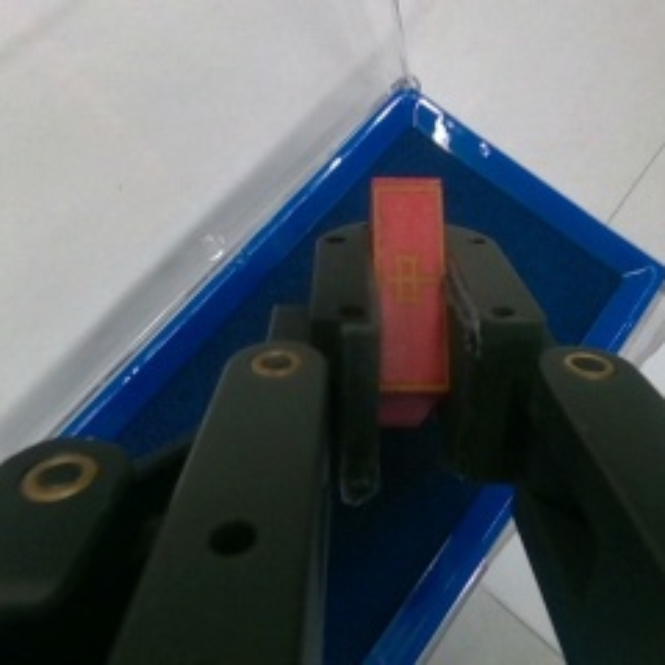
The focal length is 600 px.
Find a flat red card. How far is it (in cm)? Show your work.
Location: (408, 286)
Edges: (405, 177), (412, 424)
Span in the image = √((412 − 405)² + (424 − 177)²) = 247 px
Actual span ≈ 4.4 cm
Depth = focal length × actual span ÷ span in the image = 600 × 4.4 ÷ 247 = 10.7 cm
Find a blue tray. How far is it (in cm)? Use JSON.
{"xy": [547, 228], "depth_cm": 15.0}
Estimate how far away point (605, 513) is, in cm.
6.1
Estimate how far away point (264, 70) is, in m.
0.174
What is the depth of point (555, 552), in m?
0.075
